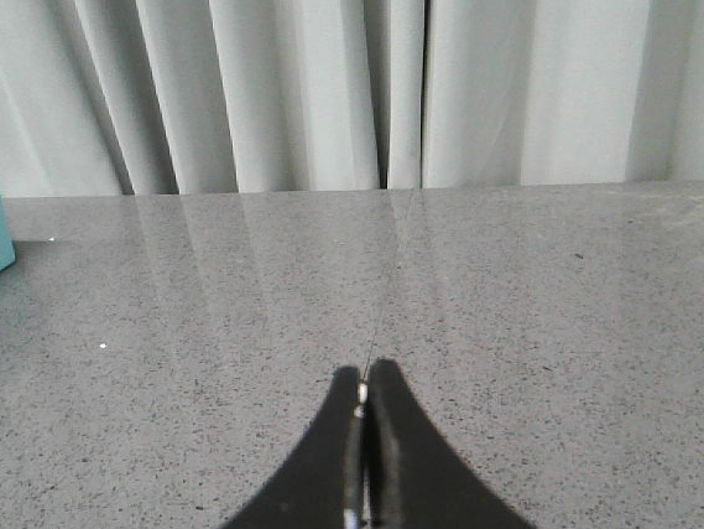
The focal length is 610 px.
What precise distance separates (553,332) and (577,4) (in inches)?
14.83

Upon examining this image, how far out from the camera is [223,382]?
0.439m

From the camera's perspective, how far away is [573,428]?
36.4 cm

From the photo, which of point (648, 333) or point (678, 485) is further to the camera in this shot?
point (648, 333)

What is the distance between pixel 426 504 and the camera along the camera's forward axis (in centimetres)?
7.0

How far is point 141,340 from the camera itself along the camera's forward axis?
0.501 meters

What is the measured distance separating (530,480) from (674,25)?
52.9 cm

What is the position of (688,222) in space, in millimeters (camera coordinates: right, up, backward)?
(328, 41, -592)

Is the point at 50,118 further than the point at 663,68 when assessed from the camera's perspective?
Yes

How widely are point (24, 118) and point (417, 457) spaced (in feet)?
2.847

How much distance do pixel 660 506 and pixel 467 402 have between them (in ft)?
0.396

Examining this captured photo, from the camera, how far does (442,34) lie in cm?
65.0

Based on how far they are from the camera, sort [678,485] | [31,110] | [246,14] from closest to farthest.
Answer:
[678,485]
[246,14]
[31,110]

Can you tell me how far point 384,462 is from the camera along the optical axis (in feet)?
0.268

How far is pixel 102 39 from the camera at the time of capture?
0.738m

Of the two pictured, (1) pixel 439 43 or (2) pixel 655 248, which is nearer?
(2) pixel 655 248

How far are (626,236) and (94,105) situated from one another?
2.187 feet

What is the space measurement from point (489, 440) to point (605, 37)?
1.557ft

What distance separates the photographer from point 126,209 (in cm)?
78.0

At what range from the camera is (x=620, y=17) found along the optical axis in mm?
620

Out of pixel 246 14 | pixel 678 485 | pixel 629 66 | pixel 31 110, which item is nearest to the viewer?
pixel 678 485

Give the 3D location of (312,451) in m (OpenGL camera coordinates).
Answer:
(-0.005, -0.025, -0.083)

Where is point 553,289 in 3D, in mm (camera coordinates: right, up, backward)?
(168, -20, -505)
